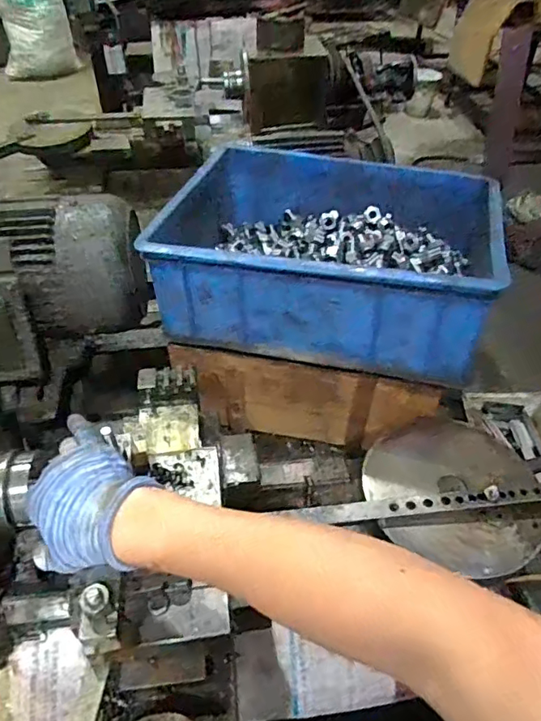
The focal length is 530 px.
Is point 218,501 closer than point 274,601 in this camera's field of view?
No

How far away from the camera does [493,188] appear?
68.5 cm

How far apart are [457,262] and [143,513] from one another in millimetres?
546

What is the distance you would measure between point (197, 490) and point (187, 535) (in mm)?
157

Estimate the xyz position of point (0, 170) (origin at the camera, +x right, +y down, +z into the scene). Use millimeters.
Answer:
(-690, -485, 1357)

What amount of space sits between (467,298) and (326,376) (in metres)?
0.210

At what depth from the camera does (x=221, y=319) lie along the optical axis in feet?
2.113

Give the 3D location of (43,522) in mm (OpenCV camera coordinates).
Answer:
(-167, 119, 391)

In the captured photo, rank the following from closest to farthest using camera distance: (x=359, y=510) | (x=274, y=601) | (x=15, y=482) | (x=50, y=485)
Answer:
(x=274, y=601)
(x=50, y=485)
(x=15, y=482)
(x=359, y=510)

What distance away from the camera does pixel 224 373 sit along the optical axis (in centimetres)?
70.5

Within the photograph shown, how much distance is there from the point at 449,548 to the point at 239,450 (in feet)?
0.790

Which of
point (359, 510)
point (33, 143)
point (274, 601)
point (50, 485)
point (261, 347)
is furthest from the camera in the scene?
point (33, 143)

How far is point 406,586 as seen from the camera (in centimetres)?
27.9

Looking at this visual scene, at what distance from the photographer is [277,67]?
3.933ft

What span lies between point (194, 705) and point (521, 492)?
372 mm

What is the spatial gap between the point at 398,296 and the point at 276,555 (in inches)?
13.13

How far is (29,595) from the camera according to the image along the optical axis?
20.13 inches

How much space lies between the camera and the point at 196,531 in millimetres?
345

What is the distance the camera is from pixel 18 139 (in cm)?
120.3

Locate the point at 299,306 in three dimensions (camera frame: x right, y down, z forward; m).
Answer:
(0.033, -0.062, 0.610)

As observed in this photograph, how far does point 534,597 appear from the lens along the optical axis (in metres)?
0.610

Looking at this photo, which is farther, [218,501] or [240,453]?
[240,453]

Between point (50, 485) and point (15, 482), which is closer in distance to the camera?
point (50, 485)
